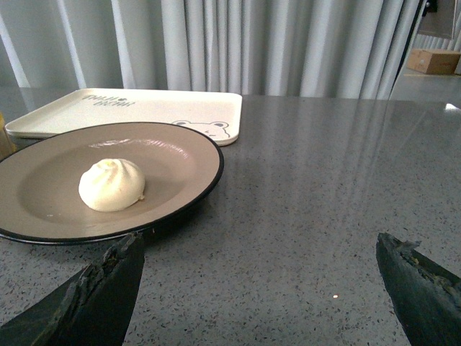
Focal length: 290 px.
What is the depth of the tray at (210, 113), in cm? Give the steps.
Physical span: about 38.6 cm
Edge pixels: (31, 112), (239, 119)
Span in pixels = sqrt((239 - 31)^2 + (119 - 112)^2) = 208 px
Depth = focal length * physical span / span in pixels = 290 * 38.6 / 208 = 53.8 cm
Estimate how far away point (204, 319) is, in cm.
19.6
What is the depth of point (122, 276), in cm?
8.3
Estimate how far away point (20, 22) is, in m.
0.669
